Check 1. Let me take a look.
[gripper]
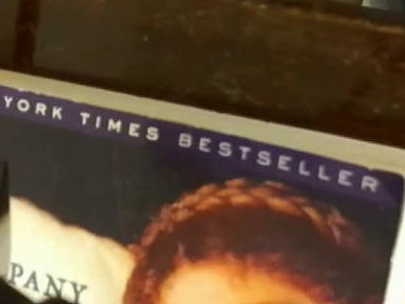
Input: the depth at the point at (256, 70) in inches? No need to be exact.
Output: ~8 inches
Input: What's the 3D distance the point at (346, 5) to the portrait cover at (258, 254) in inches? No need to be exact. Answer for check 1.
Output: ~3 inches
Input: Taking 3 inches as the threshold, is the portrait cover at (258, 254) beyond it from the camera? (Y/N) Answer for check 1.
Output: Y
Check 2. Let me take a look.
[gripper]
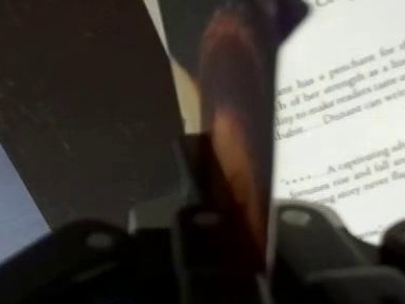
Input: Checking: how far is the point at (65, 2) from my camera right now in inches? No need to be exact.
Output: ~16 inches
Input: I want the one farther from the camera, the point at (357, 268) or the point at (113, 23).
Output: the point at (113, 23)
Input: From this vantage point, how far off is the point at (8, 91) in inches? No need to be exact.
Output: ~19 inches
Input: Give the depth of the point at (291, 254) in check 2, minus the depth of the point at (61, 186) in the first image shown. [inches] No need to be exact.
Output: -3 inches
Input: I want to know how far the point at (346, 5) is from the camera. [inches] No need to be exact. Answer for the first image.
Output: ~8 inches
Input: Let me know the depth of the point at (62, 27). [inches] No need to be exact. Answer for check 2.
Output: ~16 inches
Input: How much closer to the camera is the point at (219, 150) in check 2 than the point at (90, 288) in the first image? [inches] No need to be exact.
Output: 2 inches
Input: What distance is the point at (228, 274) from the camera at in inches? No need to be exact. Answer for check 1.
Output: ~8 inches
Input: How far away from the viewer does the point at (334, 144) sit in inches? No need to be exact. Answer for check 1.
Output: ~8 inches
